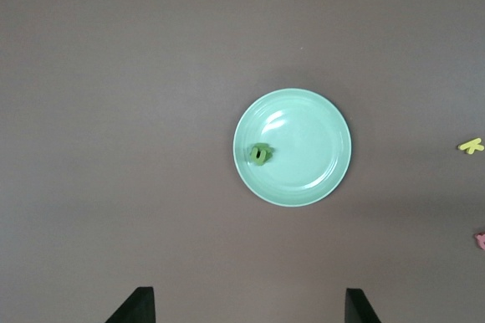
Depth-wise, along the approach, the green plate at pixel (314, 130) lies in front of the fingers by 16 inches.
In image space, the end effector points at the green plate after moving up.
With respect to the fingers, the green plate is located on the right.
